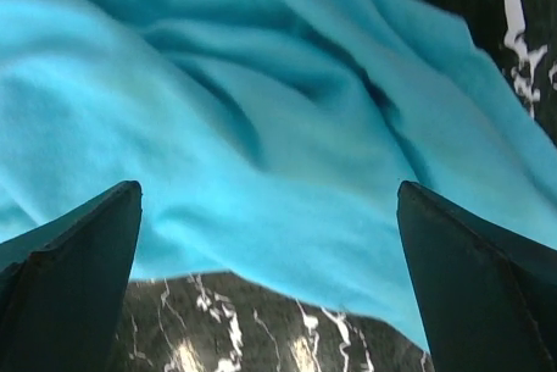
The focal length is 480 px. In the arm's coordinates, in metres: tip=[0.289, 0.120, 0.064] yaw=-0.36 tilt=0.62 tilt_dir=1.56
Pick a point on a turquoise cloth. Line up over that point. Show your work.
Turquoise cloth: pixel (245, 77)
Going straight down, the gripper lands at: (279, 175)
Error right in the picture ≈ -0.011 m
Error up in the picture ≈ 0.034 m
Picture right, in the arm's axes = (cos(yaw), sin(yaw)) = (cos(-0.36), sin(-0.36)) = (0.936, -0.352)
Picture up, in the arm's axes = (-sin(yaw), cos(yaw)) = (0.352, 0.936)
Move = error right · picture right + error up · picture up = -0.011 · (0.936, -0.352) + 0.034 · (0.352, 0.936) = (0.002, 0.036) m
New position = tip + move = (0.289, 0.120) + (0.002, 0.036) = (0.291, 0.156) m
Distance to move = √(0.002² + 0.036²) = 0.036 m
Lined up before the move (within 0.02 m)? 0.036 ≥ 0.02, so no
